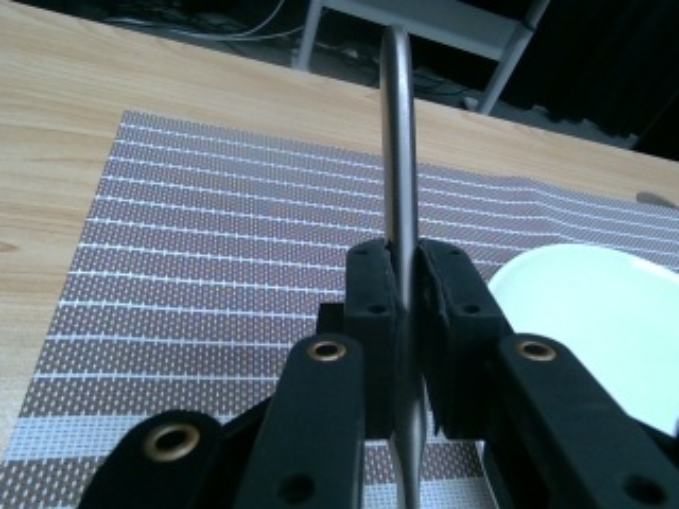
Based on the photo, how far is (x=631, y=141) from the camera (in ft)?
7.06

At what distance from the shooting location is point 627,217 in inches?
11.71

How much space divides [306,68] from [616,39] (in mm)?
1331

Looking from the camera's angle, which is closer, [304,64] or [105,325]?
[105,325]

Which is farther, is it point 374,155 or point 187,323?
point 374,155

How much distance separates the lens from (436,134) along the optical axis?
0.978 feet

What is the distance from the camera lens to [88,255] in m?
0.16

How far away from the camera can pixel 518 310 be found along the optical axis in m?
0.19

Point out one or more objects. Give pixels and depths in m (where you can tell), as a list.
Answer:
- slim metal utensil [397,160]
- striped placemat [204,255]: 0.179 m

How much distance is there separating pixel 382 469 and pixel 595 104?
2.43 m

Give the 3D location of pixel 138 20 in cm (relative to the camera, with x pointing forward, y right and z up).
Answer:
(154.7, -66.4, 77.9)

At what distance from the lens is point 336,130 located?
26.7 centimetres

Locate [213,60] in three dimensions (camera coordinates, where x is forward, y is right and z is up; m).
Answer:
(0.281, -0.076, 0.118)

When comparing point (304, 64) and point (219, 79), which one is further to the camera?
point (304, 64)

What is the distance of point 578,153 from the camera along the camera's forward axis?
0.35 metres

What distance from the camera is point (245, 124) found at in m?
0.24

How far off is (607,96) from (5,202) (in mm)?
2446

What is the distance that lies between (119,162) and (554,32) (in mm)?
2101
